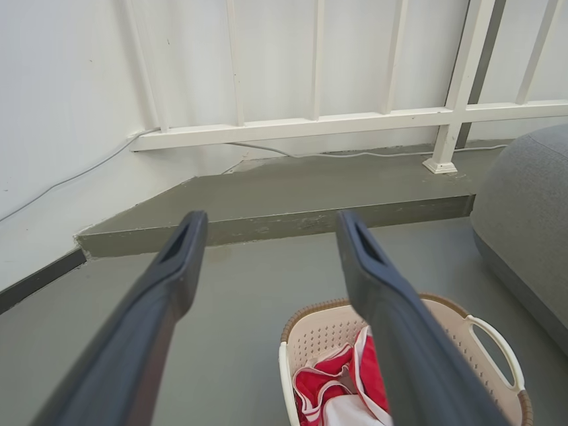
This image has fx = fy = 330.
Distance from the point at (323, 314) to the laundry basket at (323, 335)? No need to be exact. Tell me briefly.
Around 52 millimetres, point to point.

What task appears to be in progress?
Possibly handling fabric in a basket.

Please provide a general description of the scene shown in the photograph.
The two dark fingers of a gripper extend over a grey floor, with a light-coloured perforated basket holding red and white fabric below them. Behind them is a raised grey ledge with a white railing and a thin cable running along the white wall. Part of a rounded grey upholstered object is visible at the right.

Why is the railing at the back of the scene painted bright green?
The railing is white, not green.

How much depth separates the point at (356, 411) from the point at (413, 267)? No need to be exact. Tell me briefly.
The gap is 303 millimetres.

